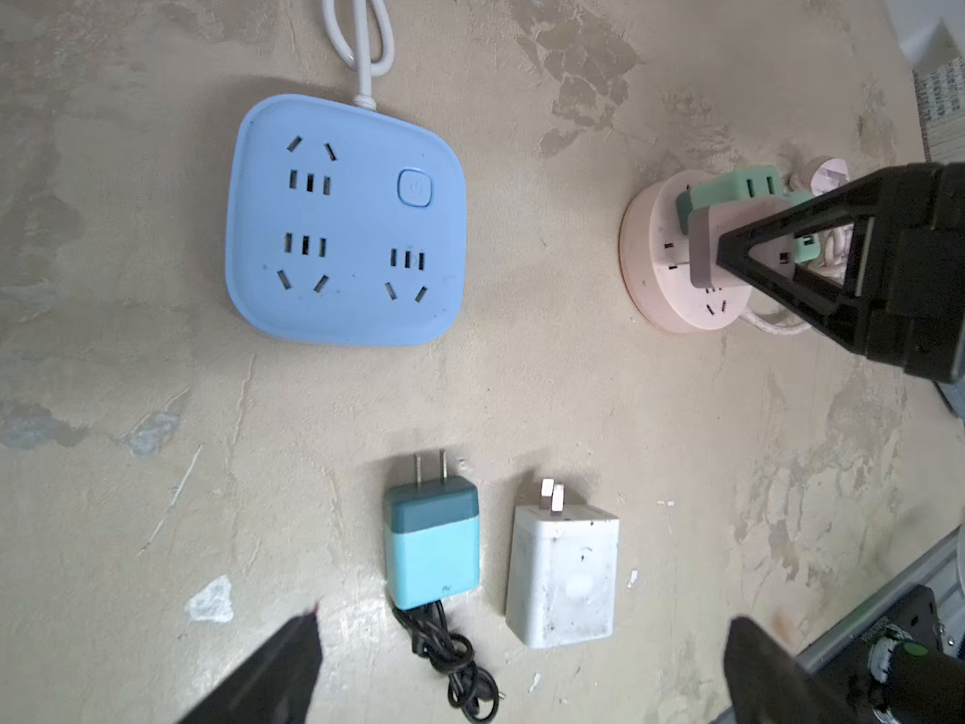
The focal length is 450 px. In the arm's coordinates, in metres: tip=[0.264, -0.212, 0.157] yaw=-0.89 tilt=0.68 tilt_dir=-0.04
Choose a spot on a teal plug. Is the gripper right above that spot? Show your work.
Teal plug: at (430, 511)
Spot straight below the gripper: (390, 442)
Gap right in the picture ≈ 0.013 m
Gap up in the picture ≈ -0.026 m
Picture right, in the arm's axes = (cos(yaw), sin(yaw)) = (cos(-0.89), sin(-0.89)) = (0.629, -0.777)
Picture up, in the arm's axes = (-sin(yaw), cos(yaw)) = (0.777, 0.629)
Move = gap right × picture right + gap up × picture up = 0.013 × (0.629, -0.777) + (-0.026) × (0.777, 0.629) = (-0.012, -0.026) m
Goal = tip + move = (0.264, -0.212) + (-0.012, -0.026) = (0.252, -0.238) m
Distance to move = √((-0.012)² + (-0.026)²) = 0.029 m
Lined up (within 0.02 m)? 0.029 ≥ 0.02, so no
